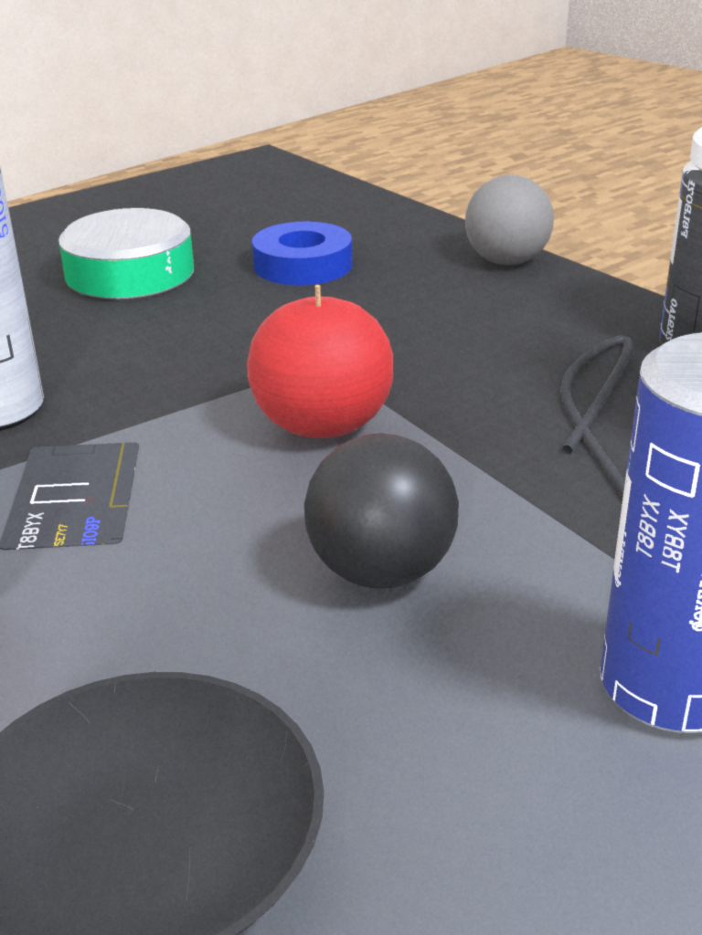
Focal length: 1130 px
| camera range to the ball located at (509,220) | 72 cm |
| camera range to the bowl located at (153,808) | 37 cm |
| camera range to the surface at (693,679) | 38 cm |
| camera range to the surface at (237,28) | 309 cm |
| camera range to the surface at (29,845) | 35 cm |
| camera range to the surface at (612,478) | 53 cm |
